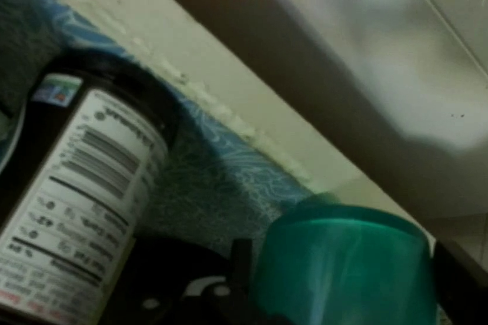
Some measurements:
- What depth would a depth sensor at the camera report for the white label at [47, 271] in inches? Leave out the unit.
= 4.1
- 2in wide hole, the white label at [47, 271] pass or not
= Yes
- Actual length of the white label at [47, 271], please. In inches, please. Leave out the unit.
= 2.4
